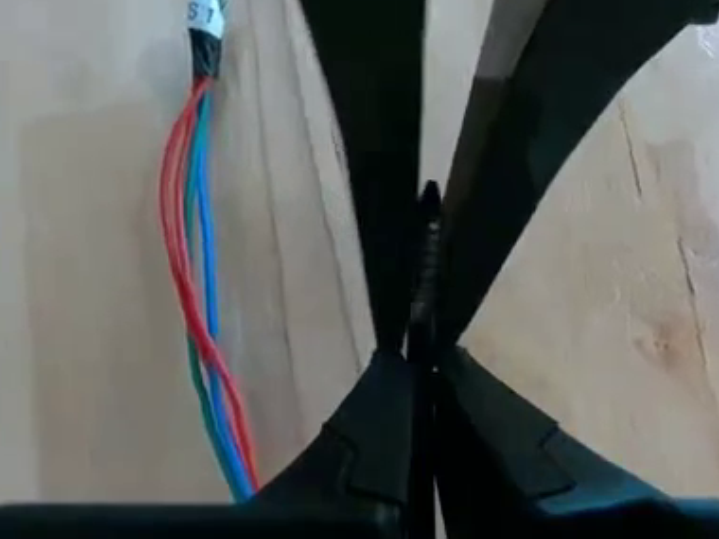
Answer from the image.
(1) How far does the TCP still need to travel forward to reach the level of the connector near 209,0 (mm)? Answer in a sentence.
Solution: Along where the gripper points, the separation between its tips and the connector near 209,0 is 103 mm.
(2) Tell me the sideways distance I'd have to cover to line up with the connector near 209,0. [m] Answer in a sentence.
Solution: Lining my fingers up with the connector near 209,0 takes a sideways move of 0.061 m to the left.
